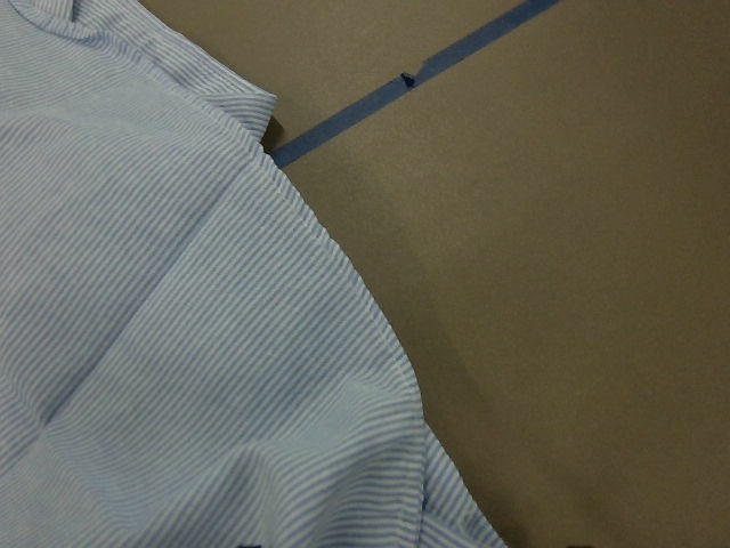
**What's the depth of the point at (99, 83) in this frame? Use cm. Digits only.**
24.3

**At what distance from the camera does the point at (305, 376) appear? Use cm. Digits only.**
17.5

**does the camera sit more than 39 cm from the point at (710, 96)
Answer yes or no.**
No.

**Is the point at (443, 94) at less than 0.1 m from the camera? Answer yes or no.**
No.

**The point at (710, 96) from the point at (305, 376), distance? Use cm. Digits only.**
19.1

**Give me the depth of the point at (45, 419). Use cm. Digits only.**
18.7

